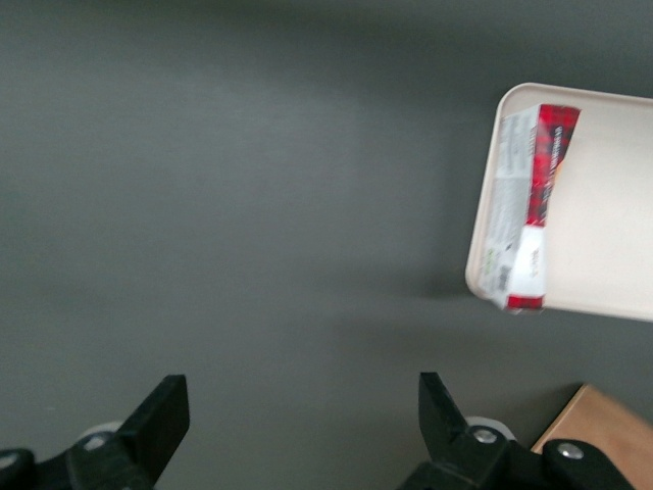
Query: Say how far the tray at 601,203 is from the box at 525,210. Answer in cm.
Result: Roughly 14.9 centimeters in a straight line.
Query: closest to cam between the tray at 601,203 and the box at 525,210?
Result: The box is nearer the lens.
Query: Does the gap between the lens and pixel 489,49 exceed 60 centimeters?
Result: no
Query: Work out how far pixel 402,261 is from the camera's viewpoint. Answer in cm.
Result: Its depth is about 51.0 centimeters.
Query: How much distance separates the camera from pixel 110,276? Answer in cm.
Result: 52.4 centimeters.
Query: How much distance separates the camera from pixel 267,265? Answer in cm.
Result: 51.6 centimeters or so.
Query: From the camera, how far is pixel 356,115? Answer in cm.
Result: About 48.3 centimeters.
